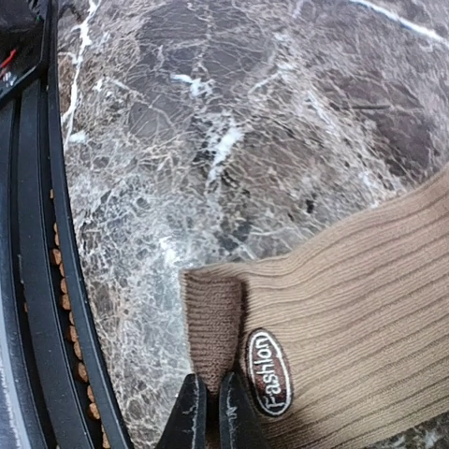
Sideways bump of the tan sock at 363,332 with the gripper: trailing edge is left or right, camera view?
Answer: left
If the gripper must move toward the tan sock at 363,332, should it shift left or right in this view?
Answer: right
